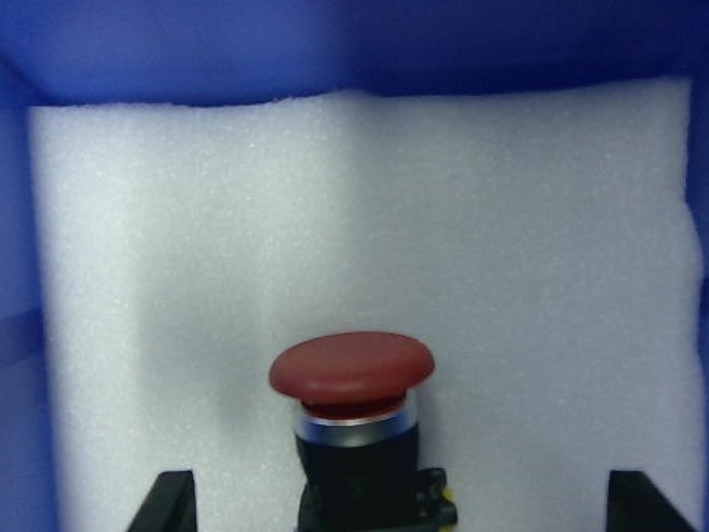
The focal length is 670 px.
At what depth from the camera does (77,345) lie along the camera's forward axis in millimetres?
190

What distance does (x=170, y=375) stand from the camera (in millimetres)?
191

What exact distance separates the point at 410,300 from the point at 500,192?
1.52 inches

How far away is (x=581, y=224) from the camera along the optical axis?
0.605 ft

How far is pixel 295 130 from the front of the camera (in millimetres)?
183

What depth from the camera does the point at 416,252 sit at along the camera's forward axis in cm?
18.6

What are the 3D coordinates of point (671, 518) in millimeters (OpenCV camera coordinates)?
(56, 45, 120)

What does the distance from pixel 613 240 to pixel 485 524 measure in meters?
0.087

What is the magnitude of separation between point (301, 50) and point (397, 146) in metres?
0.036

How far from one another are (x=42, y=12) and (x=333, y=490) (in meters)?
0.130

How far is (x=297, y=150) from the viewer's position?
0.601 ft

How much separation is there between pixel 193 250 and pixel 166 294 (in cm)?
1.5

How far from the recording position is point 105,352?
0.190 meters

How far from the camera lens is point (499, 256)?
0.608 ft

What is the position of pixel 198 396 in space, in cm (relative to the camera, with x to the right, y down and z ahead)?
(-4.4, 3.7, 19.1)

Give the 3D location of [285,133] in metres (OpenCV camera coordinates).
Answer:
(-0.019, -0.036, 0.183)

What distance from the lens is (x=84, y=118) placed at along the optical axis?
184 millimetres

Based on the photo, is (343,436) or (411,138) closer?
(343,436)

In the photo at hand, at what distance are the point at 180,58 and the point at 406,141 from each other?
2.48 inches

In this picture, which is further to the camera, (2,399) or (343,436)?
(2,399)
